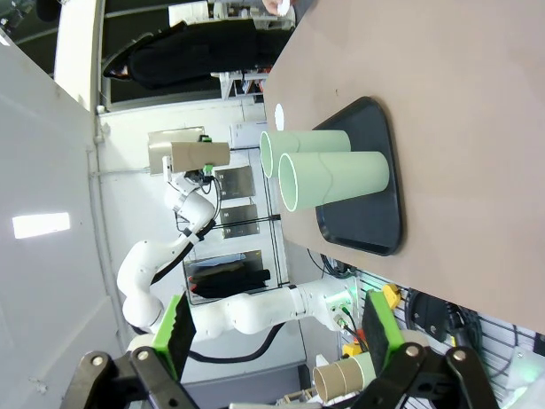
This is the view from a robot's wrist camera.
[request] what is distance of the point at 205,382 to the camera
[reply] 4.34 metres.
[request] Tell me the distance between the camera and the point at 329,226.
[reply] 0.74 metres.
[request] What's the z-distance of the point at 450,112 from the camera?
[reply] 0.33 metres.
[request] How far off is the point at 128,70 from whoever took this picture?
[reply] 2.21 metres.
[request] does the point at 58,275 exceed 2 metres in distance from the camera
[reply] Yes.
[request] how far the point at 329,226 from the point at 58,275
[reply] 2.85 metres.
